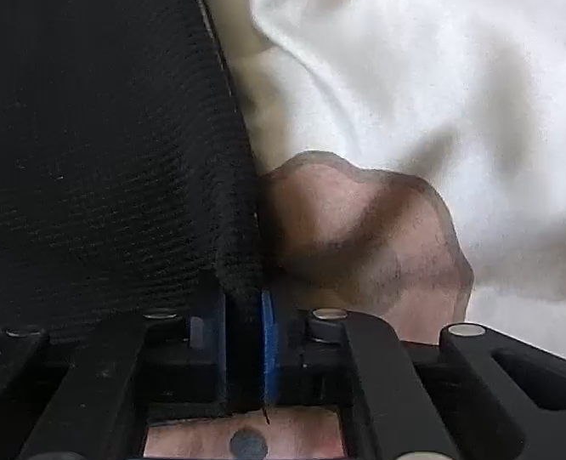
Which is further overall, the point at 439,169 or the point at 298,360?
the point at 439,169

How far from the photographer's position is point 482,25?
5.50 inches

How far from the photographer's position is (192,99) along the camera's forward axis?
0.148 meters

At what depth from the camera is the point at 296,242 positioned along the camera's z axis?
156 millimetres

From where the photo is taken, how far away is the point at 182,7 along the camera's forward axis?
151 mm

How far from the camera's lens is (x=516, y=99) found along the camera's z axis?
137 mm

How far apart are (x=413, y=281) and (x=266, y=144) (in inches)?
1.93

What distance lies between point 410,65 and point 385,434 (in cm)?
10.3

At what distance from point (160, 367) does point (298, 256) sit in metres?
0.070

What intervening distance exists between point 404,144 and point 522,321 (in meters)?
0.052

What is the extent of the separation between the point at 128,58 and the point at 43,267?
6.0cm

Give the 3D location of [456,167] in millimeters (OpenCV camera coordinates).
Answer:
(40, -14, 142)

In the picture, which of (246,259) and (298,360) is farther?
(246,259)

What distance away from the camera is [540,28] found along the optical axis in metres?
0.134

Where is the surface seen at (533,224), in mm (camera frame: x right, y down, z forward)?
(58, 0, 139)

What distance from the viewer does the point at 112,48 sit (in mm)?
155

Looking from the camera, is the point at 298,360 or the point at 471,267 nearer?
the point at 298,360

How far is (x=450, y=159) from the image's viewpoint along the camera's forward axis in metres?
0.143

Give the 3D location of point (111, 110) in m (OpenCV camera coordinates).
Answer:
(-0.043, -0.030, 0.154)

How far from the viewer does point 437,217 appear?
146 mm

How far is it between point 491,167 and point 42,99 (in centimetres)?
11.7
